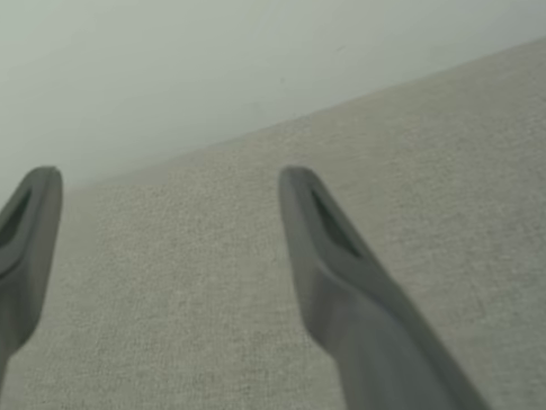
Which one is more distant from the lens: the spot at pixel (x=19, y=231) or the spot at pixel (x=332, y=127)?
the spot at pixel (x=332, y=127)
Estimate depth: the spot at pixel (x=84, y=371).
32.3 cm
Tell me the distance from the viewpoint to the spot at pixel (x=109, y=181).
52.3 cm
If I'm looking through this camera, how far away is the spot at pixel (x=367, y=220)?
34.2 cm
Please estimate how far the spot at pixel (x=222, y=313) lies from the spot at pixel (x=332, y=127).
19.1 cm
